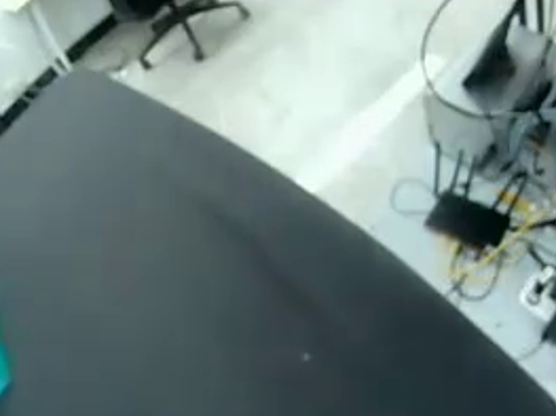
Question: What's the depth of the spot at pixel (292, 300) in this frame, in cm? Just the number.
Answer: 38.6

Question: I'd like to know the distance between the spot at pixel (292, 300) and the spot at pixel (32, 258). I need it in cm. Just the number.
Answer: 40.6

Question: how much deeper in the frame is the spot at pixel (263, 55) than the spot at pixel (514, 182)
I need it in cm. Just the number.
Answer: 98.3

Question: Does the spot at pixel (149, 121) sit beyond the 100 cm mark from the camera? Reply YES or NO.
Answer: NO

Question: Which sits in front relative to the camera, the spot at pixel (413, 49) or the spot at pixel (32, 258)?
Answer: spot at pixel (32, 258)

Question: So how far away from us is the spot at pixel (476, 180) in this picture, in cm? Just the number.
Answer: 111.5

